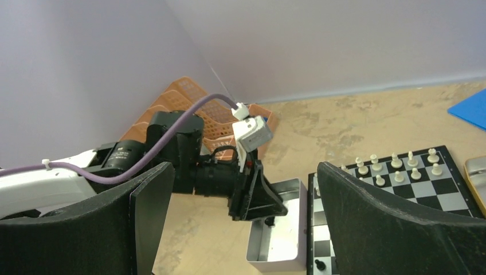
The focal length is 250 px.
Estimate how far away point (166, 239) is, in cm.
75.1
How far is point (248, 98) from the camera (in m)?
1.096
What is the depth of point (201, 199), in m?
0.796
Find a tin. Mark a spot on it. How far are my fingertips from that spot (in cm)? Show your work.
Where the fingertips would meet: pixel (245, 167), depth: about 15.0 cm
Tin: pixel (278, 244), depth: about 53.7 cm
Ahead = object depth - fingertip depth = 53.7 - 15.0 = 38.7 cm
Right of the fingertips: about 6.8 cm
Down from the fingertips: about 20.7 cm
Straight-line distance = sqrt(ahead^2 + right^2 + down^2) = sqrt(38.7^2 + 6.8^2 + 20.7^2) = 44.4 cm
